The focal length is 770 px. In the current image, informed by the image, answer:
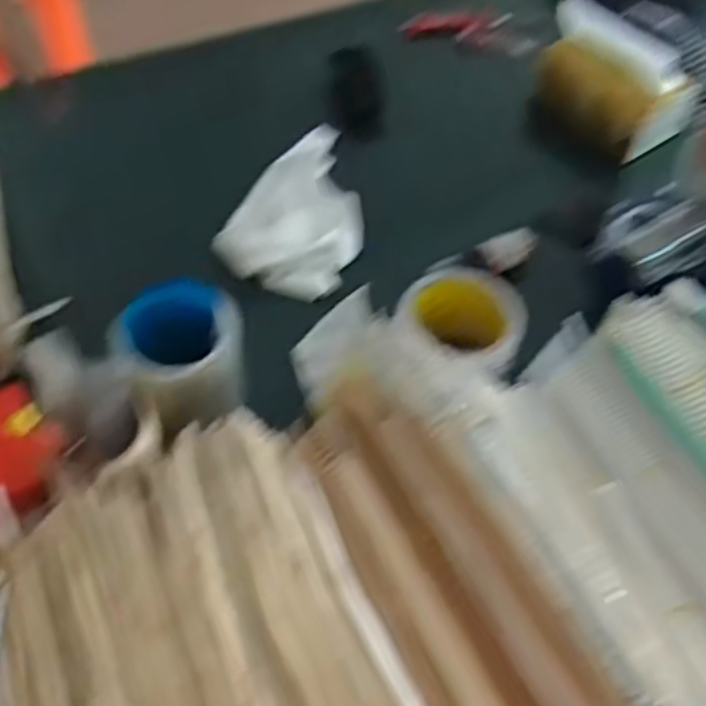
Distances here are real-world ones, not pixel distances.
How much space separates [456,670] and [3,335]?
40.4cm

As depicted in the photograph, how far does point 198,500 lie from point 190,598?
67mm

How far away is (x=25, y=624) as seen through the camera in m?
0.475

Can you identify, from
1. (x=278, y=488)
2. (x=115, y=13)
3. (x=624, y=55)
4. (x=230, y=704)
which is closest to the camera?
(x=230, y=704)

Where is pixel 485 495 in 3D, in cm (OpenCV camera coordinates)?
(9.1, 9.7, 52.6)

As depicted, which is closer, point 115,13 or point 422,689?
point 422,689

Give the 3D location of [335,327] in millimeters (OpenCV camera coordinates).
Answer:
(-14, -21, 644)

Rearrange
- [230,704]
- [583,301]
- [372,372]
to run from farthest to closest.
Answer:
[583,301] > [372,372] > [230,704]

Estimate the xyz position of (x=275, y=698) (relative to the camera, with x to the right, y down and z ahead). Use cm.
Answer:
(-4.5, 20.2, 44.9)

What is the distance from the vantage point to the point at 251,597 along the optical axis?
486mm

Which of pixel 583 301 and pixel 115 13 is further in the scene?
pixel 115 13

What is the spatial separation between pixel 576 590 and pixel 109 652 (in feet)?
0.959

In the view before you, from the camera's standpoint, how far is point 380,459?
1.822 ft

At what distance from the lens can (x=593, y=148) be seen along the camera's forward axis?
2.929 feet

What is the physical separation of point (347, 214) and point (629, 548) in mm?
425

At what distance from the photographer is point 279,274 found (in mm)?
742

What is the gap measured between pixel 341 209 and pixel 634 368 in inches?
13.35

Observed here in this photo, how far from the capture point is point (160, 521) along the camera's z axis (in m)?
0.516

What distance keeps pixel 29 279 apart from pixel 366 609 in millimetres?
449

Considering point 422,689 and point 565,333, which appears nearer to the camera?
point 422,689

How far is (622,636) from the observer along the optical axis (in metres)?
0.475

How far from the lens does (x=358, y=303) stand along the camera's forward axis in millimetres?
638

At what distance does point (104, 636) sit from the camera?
47.5cm
